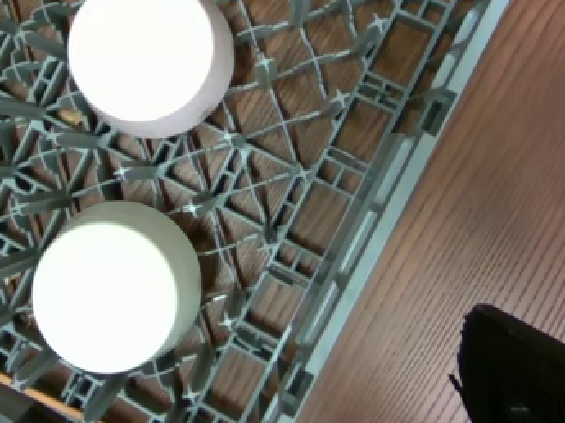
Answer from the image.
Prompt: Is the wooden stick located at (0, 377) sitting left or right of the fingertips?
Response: Looks like left.

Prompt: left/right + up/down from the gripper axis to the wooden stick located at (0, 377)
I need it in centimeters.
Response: It's 16.2 cm left and 27.4 cm down in the gripper's frame.

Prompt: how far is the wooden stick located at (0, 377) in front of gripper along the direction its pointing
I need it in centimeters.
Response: 22.7 cm from the fingertips.

